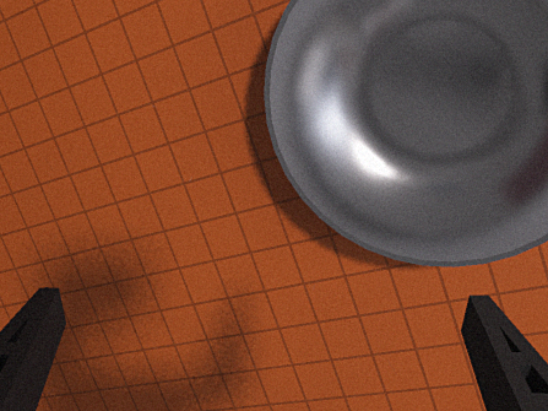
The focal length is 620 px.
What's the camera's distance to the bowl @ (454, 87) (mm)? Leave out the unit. 324
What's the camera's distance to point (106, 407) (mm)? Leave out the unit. 489
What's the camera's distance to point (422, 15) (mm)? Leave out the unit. 316
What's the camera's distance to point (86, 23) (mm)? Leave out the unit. 380
